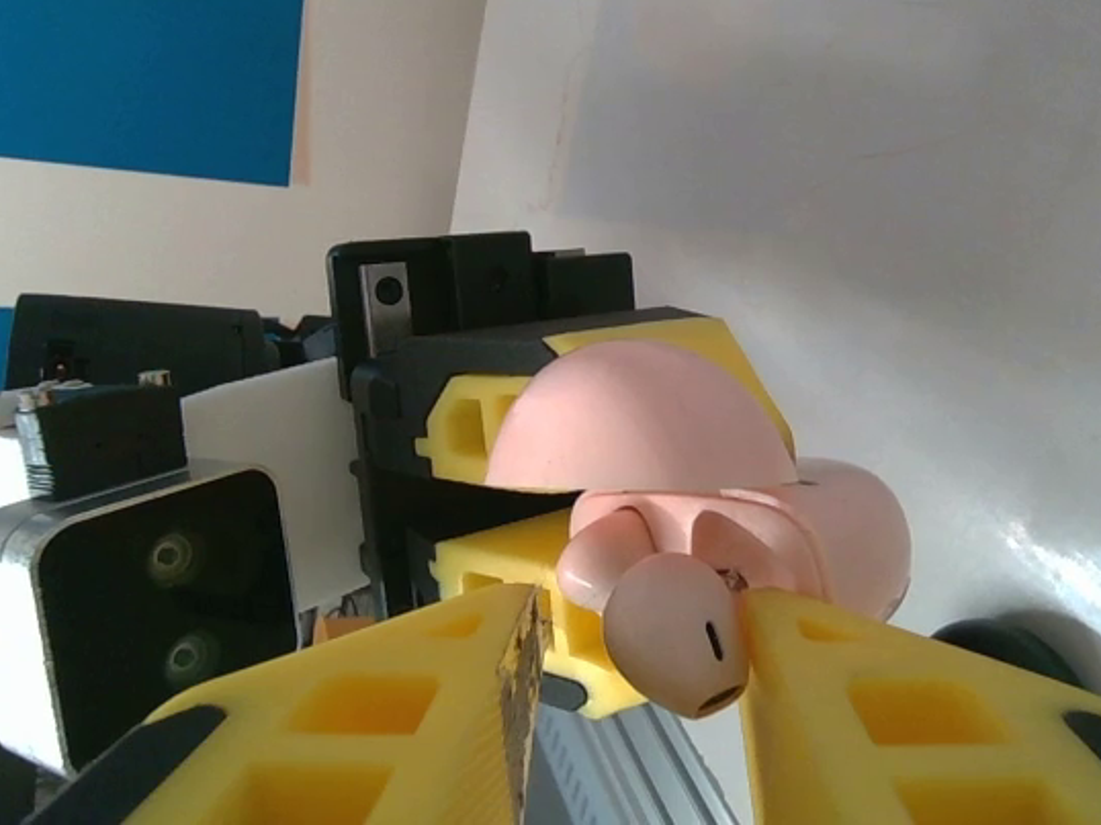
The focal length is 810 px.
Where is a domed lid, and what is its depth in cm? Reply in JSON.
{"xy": [621, 414], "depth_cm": 9.1}
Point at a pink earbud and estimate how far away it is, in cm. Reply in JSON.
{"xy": [676, 641], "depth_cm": 8.2}
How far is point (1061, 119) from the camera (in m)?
0.20
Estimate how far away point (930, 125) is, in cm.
23.8
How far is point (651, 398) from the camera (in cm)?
9.1
